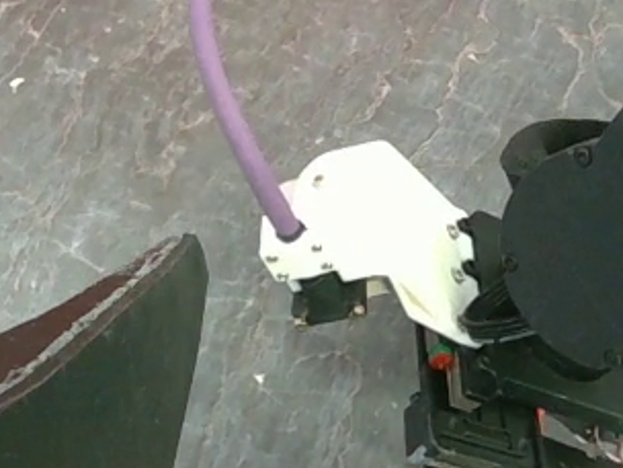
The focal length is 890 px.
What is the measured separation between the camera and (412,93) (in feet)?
1.792

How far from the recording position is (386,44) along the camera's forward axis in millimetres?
566

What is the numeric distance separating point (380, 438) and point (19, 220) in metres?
0.219

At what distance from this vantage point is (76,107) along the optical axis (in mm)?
528

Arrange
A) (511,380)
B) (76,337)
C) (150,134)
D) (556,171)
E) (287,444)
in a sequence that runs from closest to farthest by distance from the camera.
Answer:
1. (76,337)
2. (556,171)
3. (511,380)
4. (287,444)
5. (150,134)

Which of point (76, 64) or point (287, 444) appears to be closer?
point (287, 444)

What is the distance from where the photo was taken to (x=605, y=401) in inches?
12.09

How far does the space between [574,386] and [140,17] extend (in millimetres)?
382

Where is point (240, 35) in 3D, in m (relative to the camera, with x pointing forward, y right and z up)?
(0.565, -0.044, 0.126)

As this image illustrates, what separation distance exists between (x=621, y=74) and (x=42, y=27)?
37.2cm

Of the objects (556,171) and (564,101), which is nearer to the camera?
(556,171)

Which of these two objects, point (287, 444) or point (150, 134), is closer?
point (287, 444)

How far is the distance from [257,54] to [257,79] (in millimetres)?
21

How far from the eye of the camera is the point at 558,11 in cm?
59.3

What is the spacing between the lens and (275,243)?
0.938 feet

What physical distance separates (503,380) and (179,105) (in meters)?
0.303

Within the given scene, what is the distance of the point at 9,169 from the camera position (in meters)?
0.504

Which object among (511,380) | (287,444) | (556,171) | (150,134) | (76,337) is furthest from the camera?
(150,134)

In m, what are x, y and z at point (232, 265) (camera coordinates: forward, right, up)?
(0.478, -0.040, -0.016)

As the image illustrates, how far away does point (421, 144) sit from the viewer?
0.525 meters

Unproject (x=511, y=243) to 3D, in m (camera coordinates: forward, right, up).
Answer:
(0.226, 0.052, -0.002)

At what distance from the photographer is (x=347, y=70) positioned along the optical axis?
55.3cm

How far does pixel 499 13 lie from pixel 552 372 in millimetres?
350
